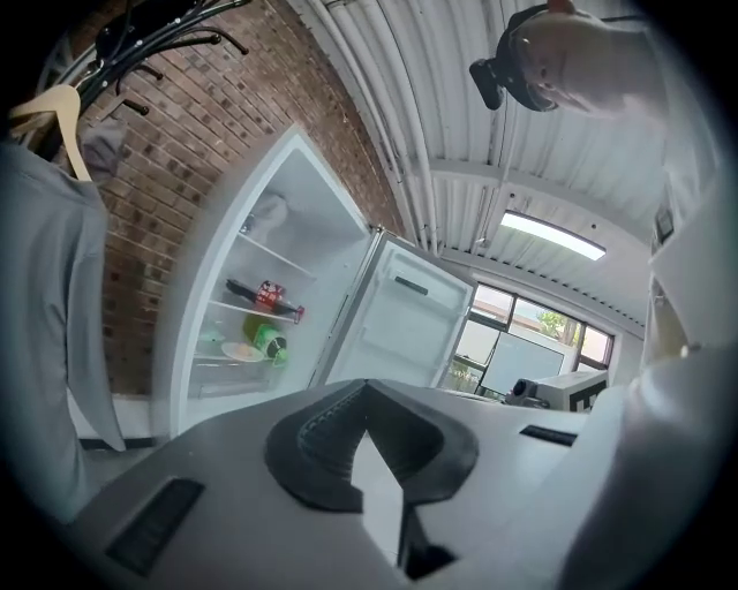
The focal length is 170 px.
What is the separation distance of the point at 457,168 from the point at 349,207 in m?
1.572

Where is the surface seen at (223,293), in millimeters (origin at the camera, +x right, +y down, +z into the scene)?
(-609, -11, 612)

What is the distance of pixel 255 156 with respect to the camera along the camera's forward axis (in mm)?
271

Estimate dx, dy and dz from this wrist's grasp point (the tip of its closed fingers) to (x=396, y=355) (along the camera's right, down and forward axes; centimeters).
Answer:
(9.7, 16.8, 51.3)

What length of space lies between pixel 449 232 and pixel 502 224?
1.205 meters

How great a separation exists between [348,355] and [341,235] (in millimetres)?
475

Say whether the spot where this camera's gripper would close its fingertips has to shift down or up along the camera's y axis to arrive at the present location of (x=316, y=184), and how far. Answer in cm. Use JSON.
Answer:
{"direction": "up", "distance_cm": 36.3}

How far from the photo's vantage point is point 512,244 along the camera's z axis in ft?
6.937

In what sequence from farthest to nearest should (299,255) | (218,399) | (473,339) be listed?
(473,339)
(299,255)
(218,399)

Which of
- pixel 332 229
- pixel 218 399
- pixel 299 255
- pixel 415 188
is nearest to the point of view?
pixel 218 399

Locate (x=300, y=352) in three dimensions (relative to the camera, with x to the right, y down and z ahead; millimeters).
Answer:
(-267, 223, 649)

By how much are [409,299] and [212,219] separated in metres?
0.611

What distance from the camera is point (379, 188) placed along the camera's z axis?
1570 mm

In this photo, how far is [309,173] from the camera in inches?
15.15

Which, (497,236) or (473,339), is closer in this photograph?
(497,236)

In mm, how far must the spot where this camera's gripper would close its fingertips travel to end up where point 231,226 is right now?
352

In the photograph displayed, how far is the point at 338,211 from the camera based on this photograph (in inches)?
21.13

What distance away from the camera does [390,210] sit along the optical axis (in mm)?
1884

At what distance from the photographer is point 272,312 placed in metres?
0.599

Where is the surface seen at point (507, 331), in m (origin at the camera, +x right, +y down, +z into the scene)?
(2.542, 0.643, 2.637)

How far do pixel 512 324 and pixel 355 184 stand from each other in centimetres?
340.5

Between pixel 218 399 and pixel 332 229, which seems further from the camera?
pixel 332 229

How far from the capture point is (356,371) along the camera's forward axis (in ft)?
1.975

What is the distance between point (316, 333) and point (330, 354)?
3.90 inches

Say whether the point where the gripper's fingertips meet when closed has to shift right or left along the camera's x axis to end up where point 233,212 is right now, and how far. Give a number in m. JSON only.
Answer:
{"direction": "left", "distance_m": 0.254}

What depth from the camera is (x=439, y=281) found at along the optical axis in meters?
0.654

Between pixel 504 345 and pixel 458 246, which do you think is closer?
pixel 504 345
